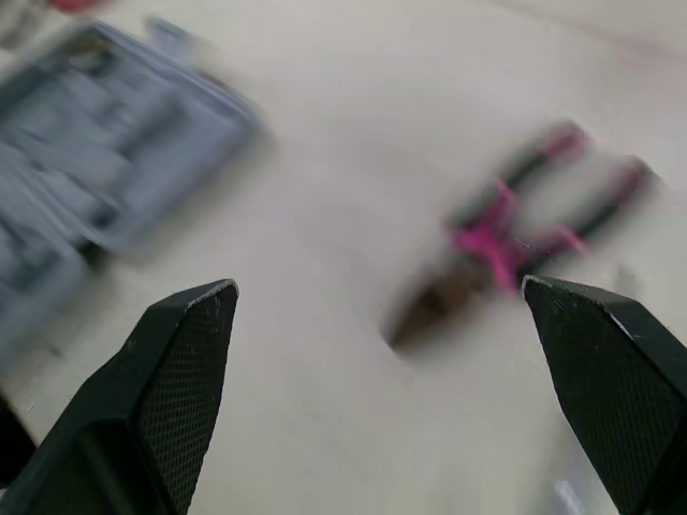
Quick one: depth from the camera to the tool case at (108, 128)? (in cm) 28.0 centimeters
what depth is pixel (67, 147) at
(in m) 0.278 meters
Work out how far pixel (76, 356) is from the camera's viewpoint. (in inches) 8.2 inches
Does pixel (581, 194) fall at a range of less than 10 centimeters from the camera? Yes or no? no
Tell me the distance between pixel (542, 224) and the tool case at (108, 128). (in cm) 27.5 centimeters
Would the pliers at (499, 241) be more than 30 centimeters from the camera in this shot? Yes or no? no
